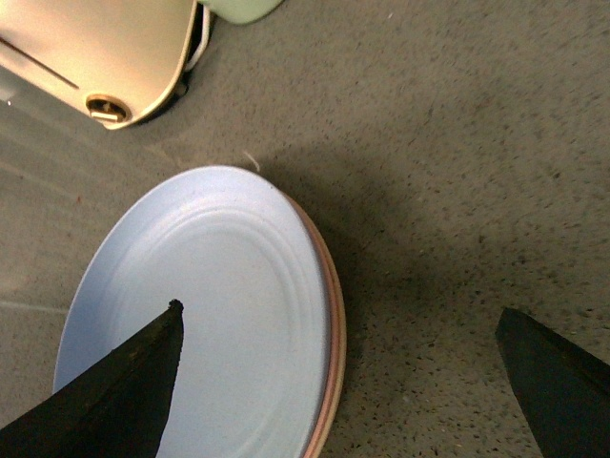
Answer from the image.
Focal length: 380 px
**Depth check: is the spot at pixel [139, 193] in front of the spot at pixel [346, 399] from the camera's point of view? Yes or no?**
no

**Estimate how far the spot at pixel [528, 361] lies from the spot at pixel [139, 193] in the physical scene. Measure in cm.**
about 35.7 centimeters

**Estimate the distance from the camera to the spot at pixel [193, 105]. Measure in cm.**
about 36.4 centimeters

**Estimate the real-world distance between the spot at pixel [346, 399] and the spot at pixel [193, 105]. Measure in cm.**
about 29.7 centimeters

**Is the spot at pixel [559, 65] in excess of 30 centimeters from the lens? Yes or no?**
no

